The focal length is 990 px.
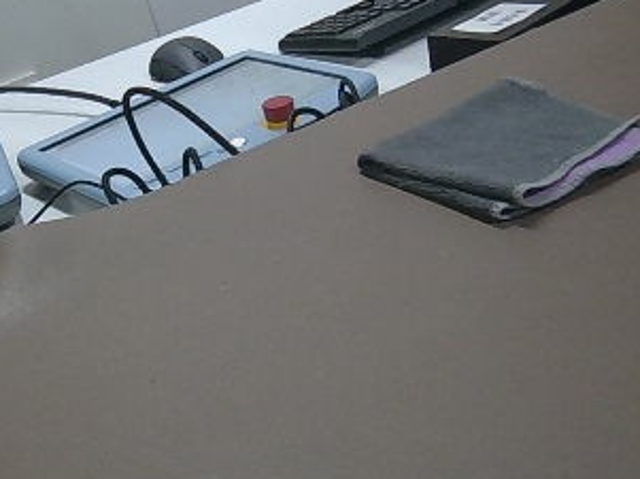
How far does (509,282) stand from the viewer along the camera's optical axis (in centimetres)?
45.4

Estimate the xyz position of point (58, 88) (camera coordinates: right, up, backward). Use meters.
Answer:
(-0.323, 0.187, -1.205)

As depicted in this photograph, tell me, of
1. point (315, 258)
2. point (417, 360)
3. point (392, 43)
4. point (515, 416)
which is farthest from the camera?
point (392, 43)

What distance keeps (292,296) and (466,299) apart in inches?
3.20

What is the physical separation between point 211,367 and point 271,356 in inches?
1.04

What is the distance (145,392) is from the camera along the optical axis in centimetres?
41.8

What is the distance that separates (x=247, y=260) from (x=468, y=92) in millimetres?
236

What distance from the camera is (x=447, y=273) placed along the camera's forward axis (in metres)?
0.468

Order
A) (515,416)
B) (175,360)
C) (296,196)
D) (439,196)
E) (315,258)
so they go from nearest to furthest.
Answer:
(515,416), (175,360), (315,258), (439,196), (296,196)

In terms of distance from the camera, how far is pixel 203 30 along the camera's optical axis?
1331 millimetres

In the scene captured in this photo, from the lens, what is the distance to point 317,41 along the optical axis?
44.50 inches

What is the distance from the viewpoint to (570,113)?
0.586 m

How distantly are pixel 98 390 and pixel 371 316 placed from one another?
12.5 cm

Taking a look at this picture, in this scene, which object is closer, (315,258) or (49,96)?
(315,258)

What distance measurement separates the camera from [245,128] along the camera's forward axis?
0.889m

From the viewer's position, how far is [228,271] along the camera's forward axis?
19.80 inches

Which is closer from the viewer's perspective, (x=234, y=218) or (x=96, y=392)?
(x=96, y=392)

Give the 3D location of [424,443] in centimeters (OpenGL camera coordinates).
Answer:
(3.8, -7.5, -36.3)

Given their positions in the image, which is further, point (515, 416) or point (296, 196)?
point (296, 196)

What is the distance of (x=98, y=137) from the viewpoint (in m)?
0.940

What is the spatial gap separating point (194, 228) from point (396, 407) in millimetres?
208

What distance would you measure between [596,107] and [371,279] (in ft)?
0.725

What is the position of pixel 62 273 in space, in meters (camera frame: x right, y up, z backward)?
(-0.140, -0.018, -0.529)
